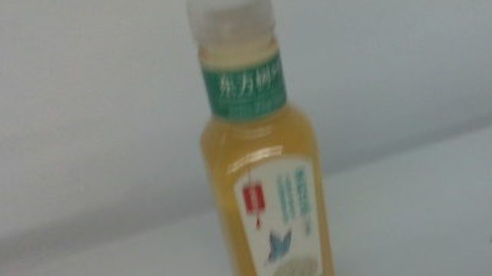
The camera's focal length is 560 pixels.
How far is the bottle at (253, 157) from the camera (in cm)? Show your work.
Real size ≈ 5.9 cm
Edges: (206, 169), (315, 143)
Size in the image = √((315 − 206)² + (169 − 143)²) = 112 px
Distance = focal length × real size ÷ size in the image = 560 × 5.9 ÷ 112 = 29.5 cm
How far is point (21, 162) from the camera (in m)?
0.469
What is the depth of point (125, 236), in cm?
53.5
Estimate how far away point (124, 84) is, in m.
0.462
